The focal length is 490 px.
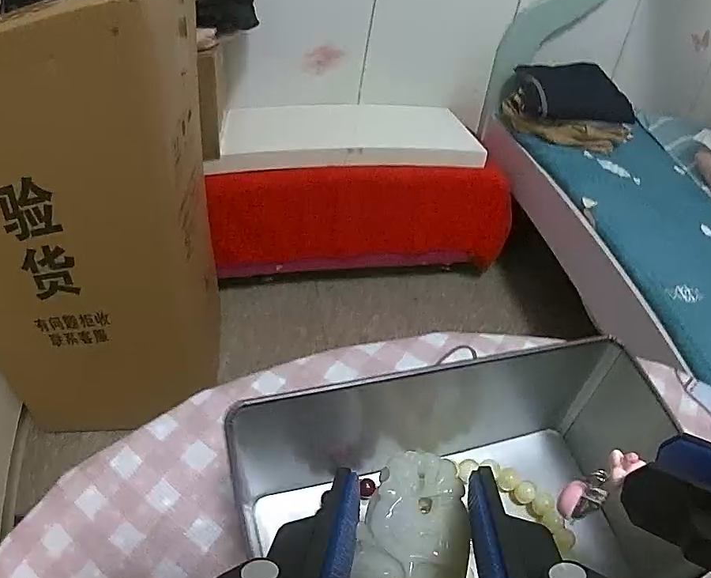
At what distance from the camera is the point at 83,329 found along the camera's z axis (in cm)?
77.4

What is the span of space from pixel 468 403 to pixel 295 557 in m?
0.102

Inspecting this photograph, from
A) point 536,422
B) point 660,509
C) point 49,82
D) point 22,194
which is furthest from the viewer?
point 22,194

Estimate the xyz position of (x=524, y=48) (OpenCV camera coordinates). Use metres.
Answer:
(0.463, -0.724, 1.256)

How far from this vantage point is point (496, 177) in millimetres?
1179

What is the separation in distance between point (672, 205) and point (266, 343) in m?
1.080

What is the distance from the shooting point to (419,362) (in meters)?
0.238

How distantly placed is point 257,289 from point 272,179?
345 mm

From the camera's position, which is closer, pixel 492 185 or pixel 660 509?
pixel 660 509

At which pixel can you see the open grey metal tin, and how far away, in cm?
(416,400), 16.0 cm

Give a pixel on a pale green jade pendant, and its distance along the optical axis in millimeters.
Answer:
(412, 530), 111 millimeters

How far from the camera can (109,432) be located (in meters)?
0.969

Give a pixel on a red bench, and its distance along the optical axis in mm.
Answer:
(353, 210), 1169 mm

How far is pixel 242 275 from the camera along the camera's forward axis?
124.3 centimetres

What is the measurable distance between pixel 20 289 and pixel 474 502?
844 millimetres

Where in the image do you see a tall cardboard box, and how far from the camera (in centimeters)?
(77,202), 62.3 centimeters

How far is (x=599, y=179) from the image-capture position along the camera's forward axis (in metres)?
1.072

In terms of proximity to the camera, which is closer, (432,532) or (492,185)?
(432,532)

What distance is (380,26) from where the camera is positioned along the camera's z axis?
1.210 metres

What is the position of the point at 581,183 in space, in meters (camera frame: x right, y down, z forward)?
(0.516, -0.260, 1.039)

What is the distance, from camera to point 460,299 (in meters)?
1.341

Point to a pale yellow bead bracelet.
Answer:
[527,499]
